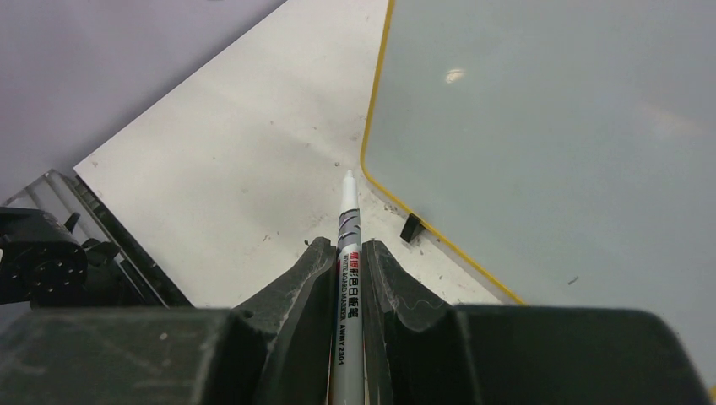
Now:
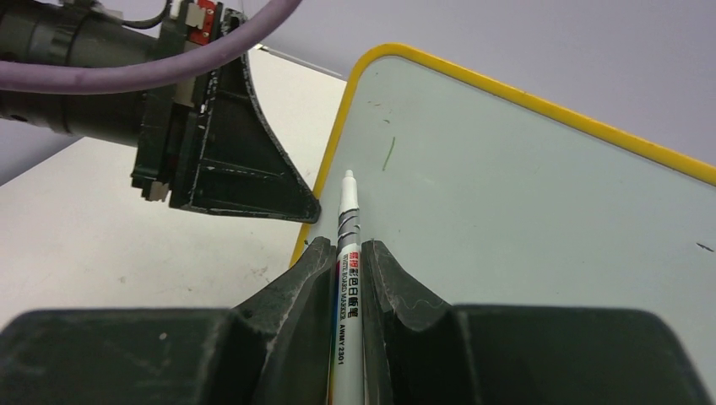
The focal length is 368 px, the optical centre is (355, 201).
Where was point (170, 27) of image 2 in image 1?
moved
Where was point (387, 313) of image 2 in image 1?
on the gripper
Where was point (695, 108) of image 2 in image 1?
out of view
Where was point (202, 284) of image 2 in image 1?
[324, 126]
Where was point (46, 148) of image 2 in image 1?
[219, 45]
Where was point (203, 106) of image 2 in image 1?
moved
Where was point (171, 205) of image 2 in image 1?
moved
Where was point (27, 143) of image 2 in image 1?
[208, 41]
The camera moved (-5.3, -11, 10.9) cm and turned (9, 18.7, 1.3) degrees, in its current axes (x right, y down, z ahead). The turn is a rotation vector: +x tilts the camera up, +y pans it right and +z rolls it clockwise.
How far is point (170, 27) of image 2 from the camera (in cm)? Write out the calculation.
Same point in image 1: it moved, so can't triangulate
Depth ≈ 15.5 cm
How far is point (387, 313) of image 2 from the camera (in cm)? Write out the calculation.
Same point in image 1: it moves with the camera, so can't triangulate
Depth ≈ 7.3 cm
